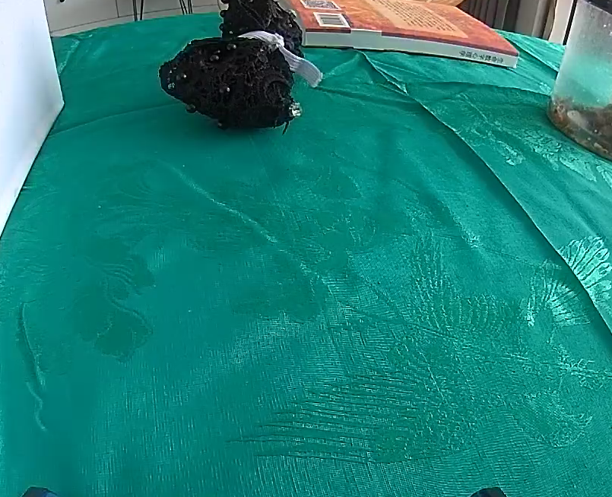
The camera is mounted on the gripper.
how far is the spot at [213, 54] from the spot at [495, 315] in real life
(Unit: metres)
Roughly 0.182 m
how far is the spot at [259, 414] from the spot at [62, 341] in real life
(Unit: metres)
Roughly 0.069 m
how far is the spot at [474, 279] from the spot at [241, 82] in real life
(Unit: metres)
Roughly 0.140 m
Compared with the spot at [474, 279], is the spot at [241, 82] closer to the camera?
Nope
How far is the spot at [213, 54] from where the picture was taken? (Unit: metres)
Roughly 0.227 m
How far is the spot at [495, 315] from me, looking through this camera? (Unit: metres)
Roughly 0.157 m
